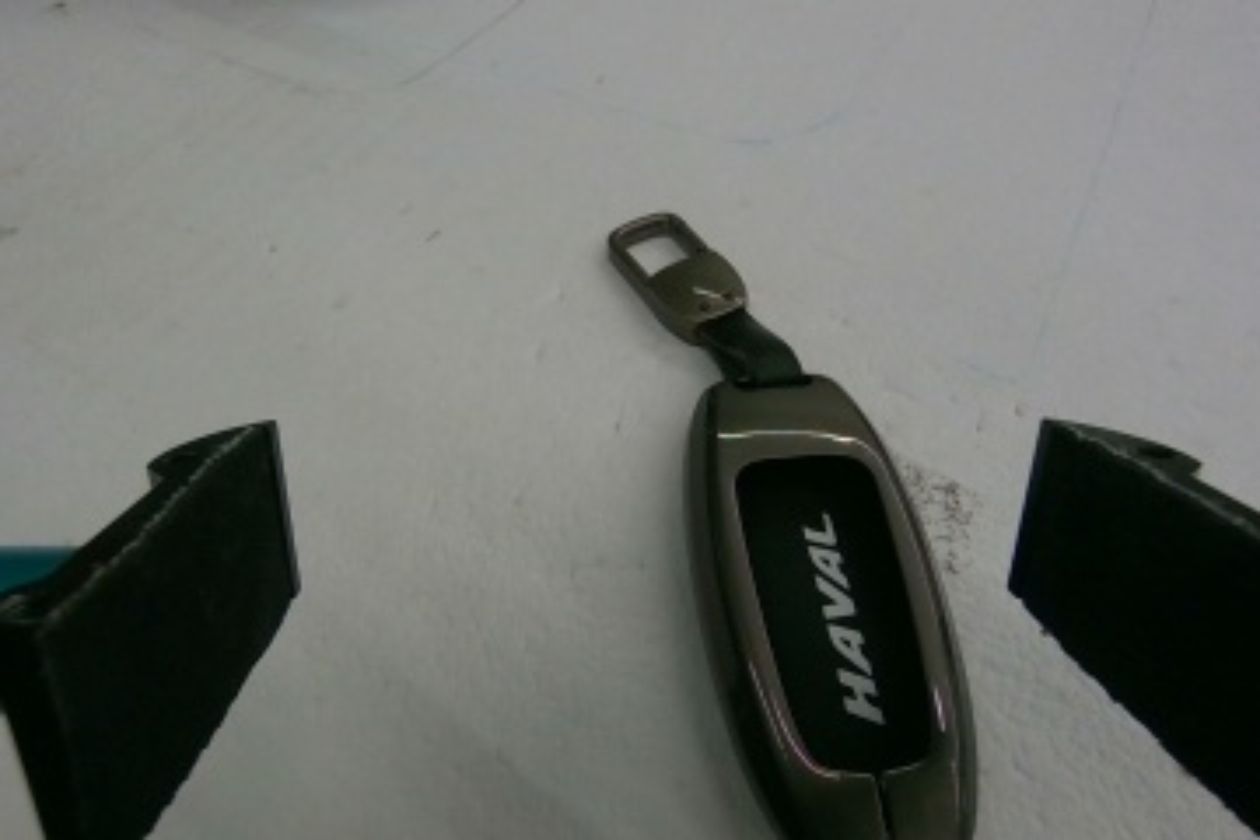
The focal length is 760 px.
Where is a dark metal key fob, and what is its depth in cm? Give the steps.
Location: (834, 659)
Endpoints: (695, 554), (903, 504)
Span in pixels = sqrt((903 - 695)^2 + (554 - 504)^2) = 214 px
True span: about 3.7 cm
Depth = focal length * true span / span in pixels = 760 * 3.7 / 214 = 13.1 cm
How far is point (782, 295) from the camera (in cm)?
18.8
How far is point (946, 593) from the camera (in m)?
0.141
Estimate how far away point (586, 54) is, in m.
0.259
